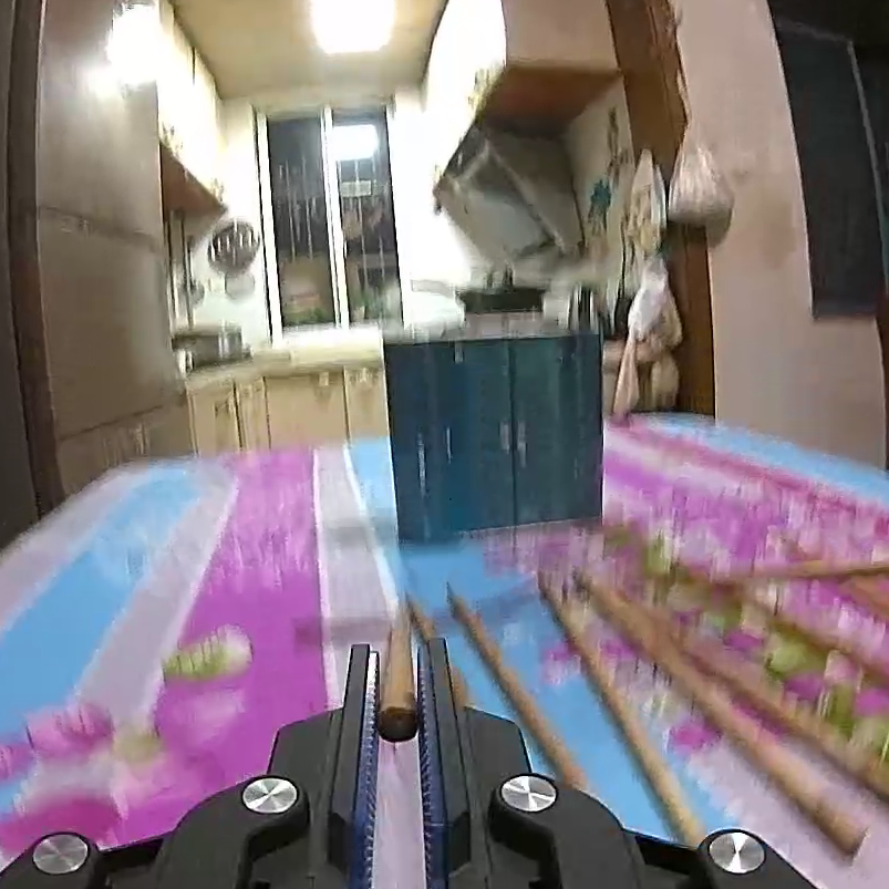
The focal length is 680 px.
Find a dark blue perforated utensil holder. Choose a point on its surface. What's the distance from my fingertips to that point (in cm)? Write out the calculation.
Where the fingertips would meet: at (391, 660), depth ≈ 13.1 cm
Dark blue perforated utensil holder: at (492, 437), depth ≈ 43.1 cm
Forward = object depth - fingertip depth = 43.1 - 13.1 = 30.0 cm
Right of the fingertips ≈ 6.3 cm
Down from the fingertips ≈ -6.3 cm
Total distance = sqrt(forward^2 + right^2 + down^2) = sqrt(30.0^2 + 6.3^2 + (-6.3)^2) = 31.3 cm
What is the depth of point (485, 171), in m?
2.54
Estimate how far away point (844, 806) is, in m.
0.16
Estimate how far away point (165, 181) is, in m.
2.62
